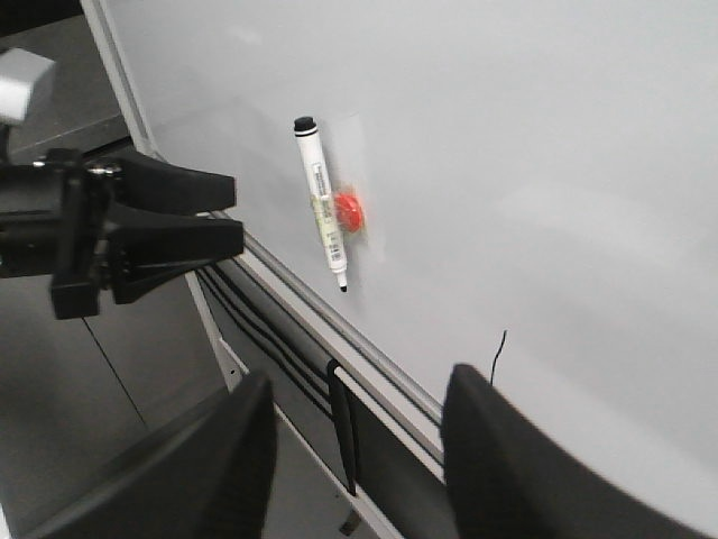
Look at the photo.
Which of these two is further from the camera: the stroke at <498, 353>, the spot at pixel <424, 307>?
In this photo, of the stroke at <498, 353> and the spot at pixel <424, 307>, the more distant one is the spot at pixel <424, 307>.

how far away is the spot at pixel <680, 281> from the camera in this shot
The camera depth at the spot at pixel <680, 281> is 212 mm.

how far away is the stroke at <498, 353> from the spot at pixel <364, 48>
A string stretched from the spot at pixel <364, 48> to the stroke at <498, 353> would measure 188 mm.

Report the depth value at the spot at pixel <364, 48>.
From the viewpoint of this photo, the spot at pixel <364, 48> is 298 mm away.

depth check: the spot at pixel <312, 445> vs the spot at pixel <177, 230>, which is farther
Of the spot at pixel <312, 445> and the spot at pixel <177, 230>, the camera is farther from the spot at pixel <312, 445>.

